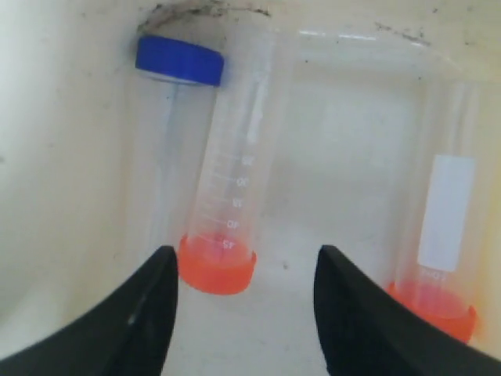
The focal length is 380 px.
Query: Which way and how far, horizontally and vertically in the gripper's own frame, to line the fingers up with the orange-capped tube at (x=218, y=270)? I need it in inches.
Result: 0.5 inches left, 0.8 inches down.
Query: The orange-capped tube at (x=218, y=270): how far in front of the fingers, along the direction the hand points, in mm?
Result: 32 millimetres.
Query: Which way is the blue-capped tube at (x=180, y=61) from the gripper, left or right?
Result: Left.
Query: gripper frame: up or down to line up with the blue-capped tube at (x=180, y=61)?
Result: Up.
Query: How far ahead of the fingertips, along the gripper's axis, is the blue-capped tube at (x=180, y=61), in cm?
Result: 4.4 centimetres.
